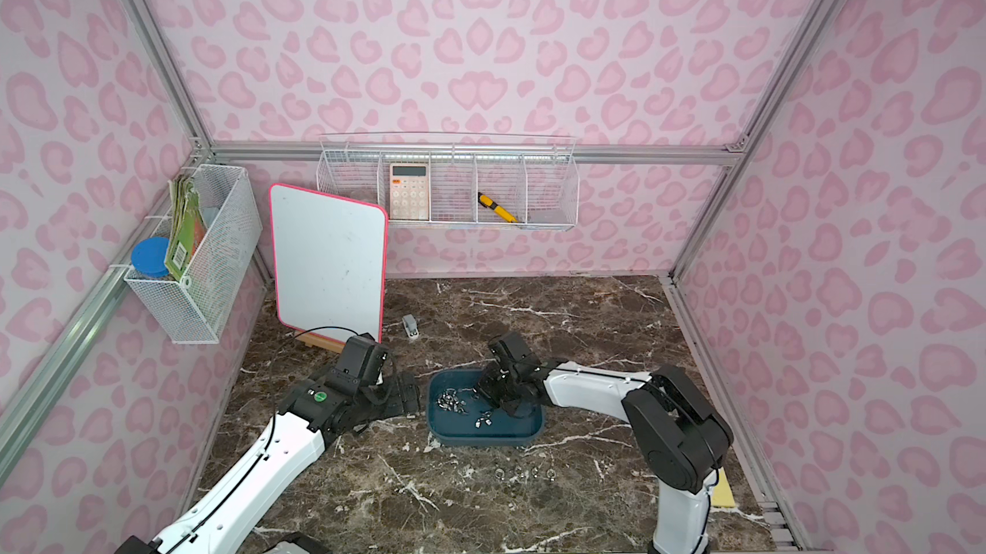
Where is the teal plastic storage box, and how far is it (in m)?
(458, 414), 0.957 m
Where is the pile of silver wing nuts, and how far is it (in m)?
(448, 400), 0.973 m
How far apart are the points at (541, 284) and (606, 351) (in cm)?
26.5
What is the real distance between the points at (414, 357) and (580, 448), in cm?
43.3
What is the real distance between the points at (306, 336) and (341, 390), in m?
0.476
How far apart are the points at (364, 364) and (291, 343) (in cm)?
56.6
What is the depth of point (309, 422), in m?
0.516
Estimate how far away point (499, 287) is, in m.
1.207
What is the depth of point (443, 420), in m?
0.942
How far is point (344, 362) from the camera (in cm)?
59.9
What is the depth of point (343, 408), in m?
0.547
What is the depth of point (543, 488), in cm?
85.7
